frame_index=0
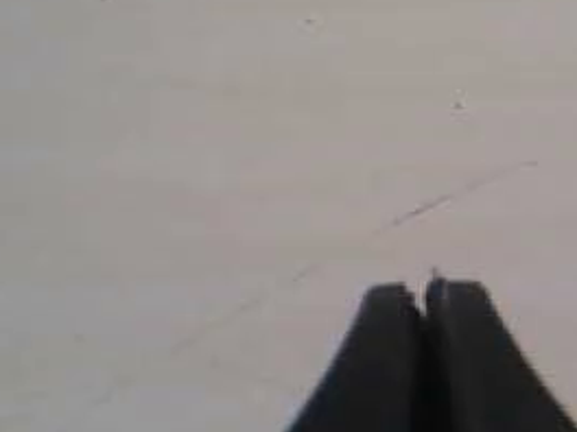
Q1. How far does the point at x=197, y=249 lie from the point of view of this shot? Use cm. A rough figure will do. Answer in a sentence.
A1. It's roughly 39 cm from the lens.

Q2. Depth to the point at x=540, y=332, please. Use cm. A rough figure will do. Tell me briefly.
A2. About 34 cm from the camera.

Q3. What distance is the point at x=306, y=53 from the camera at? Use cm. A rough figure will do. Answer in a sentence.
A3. It's about 47 cm away.

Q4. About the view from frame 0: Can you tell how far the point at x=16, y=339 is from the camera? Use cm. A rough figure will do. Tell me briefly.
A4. Depth: 37 cm.

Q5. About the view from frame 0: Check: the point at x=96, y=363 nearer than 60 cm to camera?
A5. Yes

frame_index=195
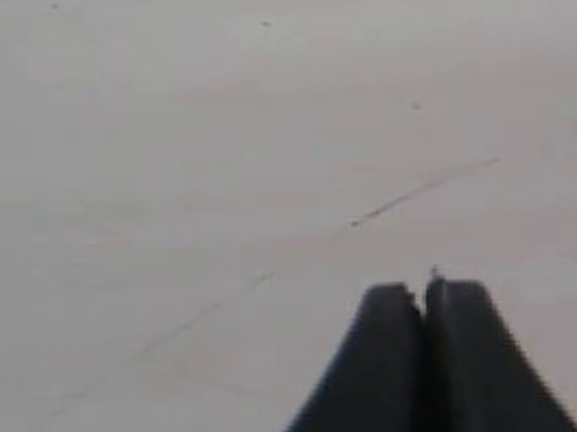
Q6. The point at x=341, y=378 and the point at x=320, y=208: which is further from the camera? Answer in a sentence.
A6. The point at x=320, y=208, it's more distant.

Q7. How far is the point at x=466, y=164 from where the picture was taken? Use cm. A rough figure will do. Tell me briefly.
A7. Estimated at 40 cm.

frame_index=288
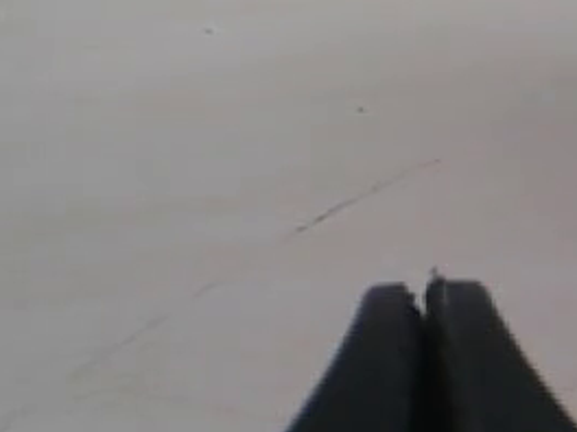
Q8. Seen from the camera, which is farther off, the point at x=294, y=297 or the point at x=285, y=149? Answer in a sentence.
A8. The point at x=285, y=149 is the more distant one.

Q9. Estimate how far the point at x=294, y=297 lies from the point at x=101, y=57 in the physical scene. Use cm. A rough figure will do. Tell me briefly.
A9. About 18 cm apart.

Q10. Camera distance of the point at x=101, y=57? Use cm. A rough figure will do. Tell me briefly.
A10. Around 48 cm.

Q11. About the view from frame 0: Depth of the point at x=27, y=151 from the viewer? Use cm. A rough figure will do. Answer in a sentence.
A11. The depth is 44 cm.

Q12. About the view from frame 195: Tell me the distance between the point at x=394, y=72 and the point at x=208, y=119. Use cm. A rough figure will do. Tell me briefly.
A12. ~8 cm

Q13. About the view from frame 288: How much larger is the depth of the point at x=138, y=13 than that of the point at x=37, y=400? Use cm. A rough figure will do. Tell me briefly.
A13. 16 cm.

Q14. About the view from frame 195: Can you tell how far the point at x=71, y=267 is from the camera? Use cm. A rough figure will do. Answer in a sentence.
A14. It's roughly 39 cm from the lens.

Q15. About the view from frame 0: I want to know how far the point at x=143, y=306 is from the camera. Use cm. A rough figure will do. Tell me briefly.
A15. Somewhere near 37 cm.

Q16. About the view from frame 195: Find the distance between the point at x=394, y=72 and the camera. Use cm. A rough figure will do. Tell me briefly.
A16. Around 45 cm.

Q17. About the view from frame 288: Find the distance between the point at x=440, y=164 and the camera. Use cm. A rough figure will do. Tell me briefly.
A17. About 40 cm.

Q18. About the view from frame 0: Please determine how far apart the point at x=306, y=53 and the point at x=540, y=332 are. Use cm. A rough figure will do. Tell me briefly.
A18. Straight line: 18 cm.

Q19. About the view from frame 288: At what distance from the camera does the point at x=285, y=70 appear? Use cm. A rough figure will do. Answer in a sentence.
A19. That's 46 cm.

